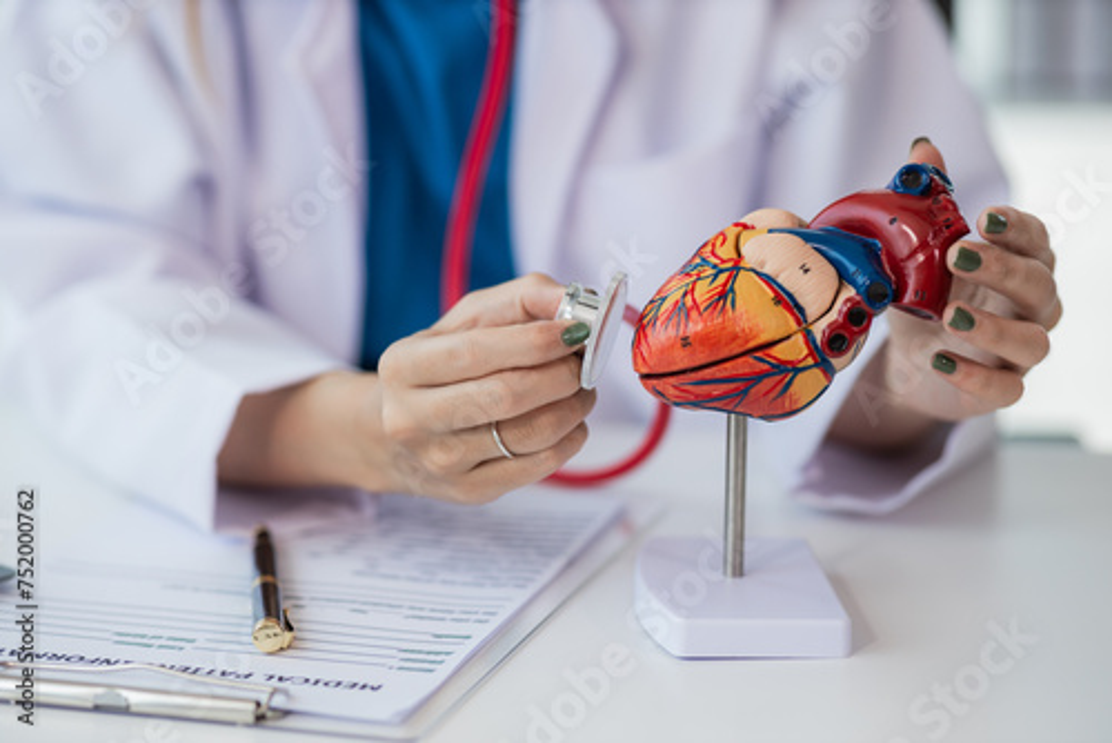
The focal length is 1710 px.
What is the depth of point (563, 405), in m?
0.65
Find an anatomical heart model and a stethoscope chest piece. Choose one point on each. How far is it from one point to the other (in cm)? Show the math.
Anatomical heart model: pixel (795, 299), depth ≈ 58.3 cm
Stethoscope chest piece: pixel (597, 321), depth ≈ 61.1 cm
Gap across the image ≈ 6.7 cm
Depth gap = 61.1 − 58.3 = 2.8 cm
Total distance = √(gap across the image² + depth gap²) = √(6.7² + 2.8²) = 7.3 cm
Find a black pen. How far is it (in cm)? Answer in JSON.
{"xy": [267, 599], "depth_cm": 64.0}
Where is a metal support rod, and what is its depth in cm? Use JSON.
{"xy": [735, 497], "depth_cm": 64.4}
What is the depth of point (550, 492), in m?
0.80
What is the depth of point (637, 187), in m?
0.88
